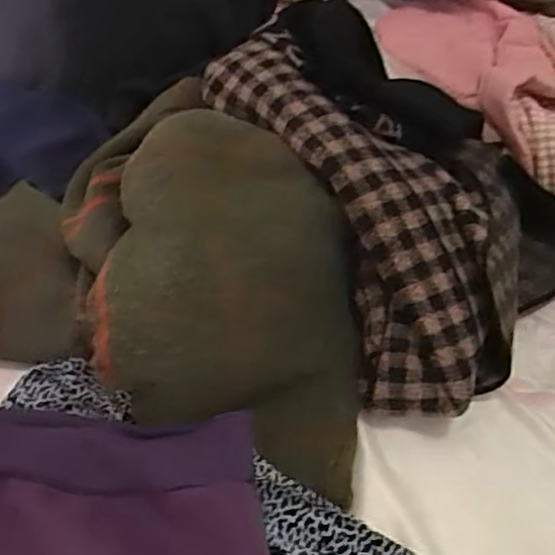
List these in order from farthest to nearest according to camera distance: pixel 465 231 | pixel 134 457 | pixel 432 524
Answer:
pixel 465 231
pixel 432 524
pixel 134 457

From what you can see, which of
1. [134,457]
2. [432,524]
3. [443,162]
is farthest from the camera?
[443,162]

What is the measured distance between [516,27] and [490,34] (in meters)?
0.04

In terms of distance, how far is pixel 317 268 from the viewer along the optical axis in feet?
1.72

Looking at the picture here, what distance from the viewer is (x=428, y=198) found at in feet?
1.78

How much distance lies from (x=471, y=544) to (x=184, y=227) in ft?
1.01

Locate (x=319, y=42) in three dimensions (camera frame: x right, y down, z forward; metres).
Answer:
(0.040, -0.223, 0.637)

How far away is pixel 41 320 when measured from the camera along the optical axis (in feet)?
1.79

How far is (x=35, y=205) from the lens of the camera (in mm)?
605

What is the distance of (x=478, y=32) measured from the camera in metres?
0.93

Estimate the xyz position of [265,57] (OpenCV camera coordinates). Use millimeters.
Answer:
(-10, -200, 608)

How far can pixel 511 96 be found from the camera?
67.3 centimetres

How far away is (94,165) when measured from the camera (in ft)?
1.99

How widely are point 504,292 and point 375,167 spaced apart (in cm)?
15.1

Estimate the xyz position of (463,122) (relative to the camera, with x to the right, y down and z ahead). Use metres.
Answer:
(0.190, -0.158, 0.678)

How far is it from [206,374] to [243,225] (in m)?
0.11

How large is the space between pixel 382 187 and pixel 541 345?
0.22m

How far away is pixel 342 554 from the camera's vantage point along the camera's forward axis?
1.457 feet

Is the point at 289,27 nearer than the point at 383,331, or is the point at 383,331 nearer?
the point at 383,331

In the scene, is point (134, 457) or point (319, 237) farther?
point (319, 237)

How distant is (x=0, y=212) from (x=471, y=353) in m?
0.42

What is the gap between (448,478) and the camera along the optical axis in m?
0.51

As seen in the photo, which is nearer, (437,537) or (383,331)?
(437,537)
